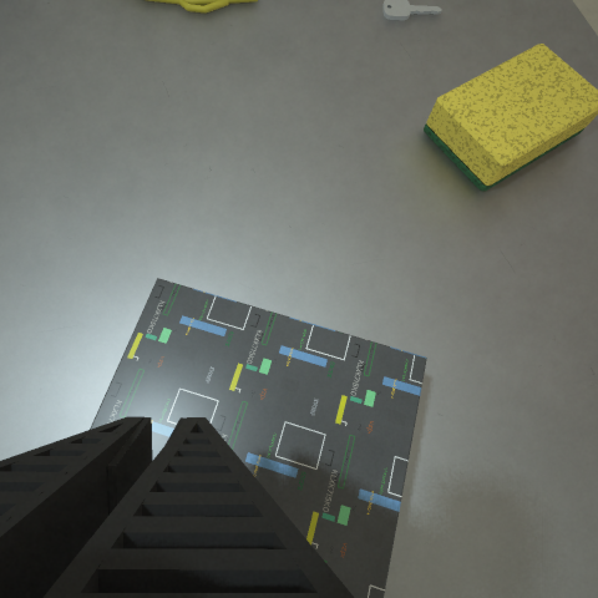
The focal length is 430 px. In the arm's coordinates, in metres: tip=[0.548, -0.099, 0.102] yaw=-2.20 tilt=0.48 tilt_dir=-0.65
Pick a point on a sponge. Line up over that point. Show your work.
Sponge: at (512, 115)
Where the gripper would land: (211, 452)
Error right in the image ≈ 0.191 m
Error up in the image ≈ 0.220 m
Image right, in the arm's axes = (cos(yaw), sin(yaw)) = (cos(-2.20), sin(-2.20)) = (-0.589, -0.808)
Image up, in the arm's axes = (-sin(yaw), cos(yaw)) = (0.808, -0.589)
Move = error right · image right + error up · image up = 0.191 · (-0.589, -0.808) + 0.220 · (0.808, -0.589) = (0.065, -0.284) m
Goal = tip + move = (0.548, -0.099) + (0.065, -0.284) = (0.613, -0.383) m
Length of the move = √(0.065² + (-0.284)²) = 0.291 m
Lined up before moving (within 0.02 m)? 0.291 ≥ 0.02, so no
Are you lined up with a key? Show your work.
Key: at (405, 9)
Where the gripper would land: (211, 452)
Error right in the image ≈ 0.140 m
Error up in the image ≈ 0.363 m
Image right, in the arm's axes = (cos(yaw), sin(yaw)) = (cos(-2.20), sin(-2.20)) = (-0.589, -0.808)
Image up, in the arm's axes = (-sin(yaw), cos(yaw)) = (0.808, -0.589)
Move = error right · image right + error up · image up = 0.140 · (-0.589, -0.808) + 0.363 · (0.808, -0.589) = (0.211, -0.327) m
Goal = tip + move = (0.548, -0.099) + (0.211, -0.327) = (0.759, -0.426) m
Length of the move = √(0.211² + (-0.327)²) = 0.389 m
Lined up (within 0.02 m)? 0.389 ≥ 0.02, so no
